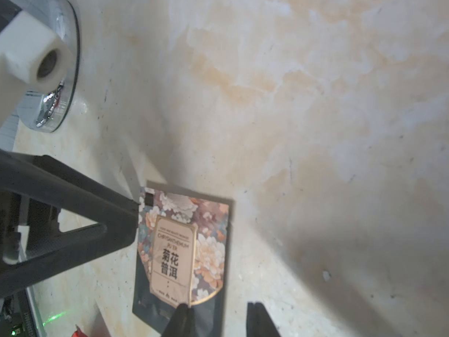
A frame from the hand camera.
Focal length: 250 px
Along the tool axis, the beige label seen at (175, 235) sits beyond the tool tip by 6.4 cm.
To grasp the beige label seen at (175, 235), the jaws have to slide left.
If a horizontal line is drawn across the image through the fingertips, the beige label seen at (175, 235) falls above it.
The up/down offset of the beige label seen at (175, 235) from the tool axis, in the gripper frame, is 2.2 cm down.
